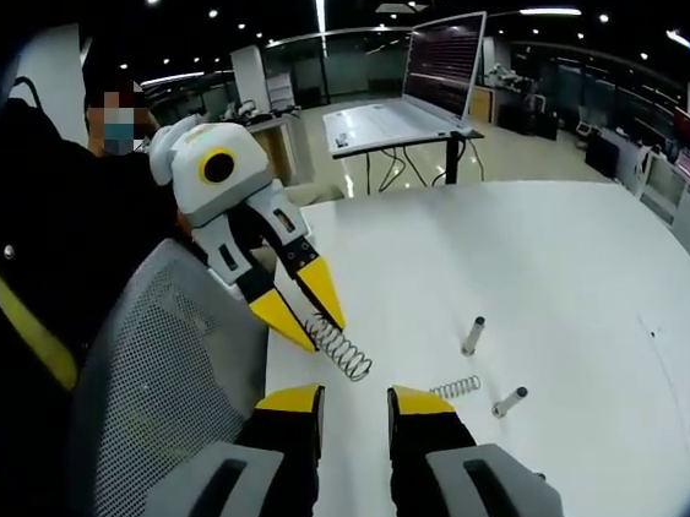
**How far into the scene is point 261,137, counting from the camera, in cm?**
183.9 centimeters

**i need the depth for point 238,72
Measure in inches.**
165.9 inches

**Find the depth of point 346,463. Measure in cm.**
18.7 centimeters

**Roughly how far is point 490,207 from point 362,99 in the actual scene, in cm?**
564.4 centimeters

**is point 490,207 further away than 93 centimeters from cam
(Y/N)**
N

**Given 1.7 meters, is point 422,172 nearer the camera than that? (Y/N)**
N

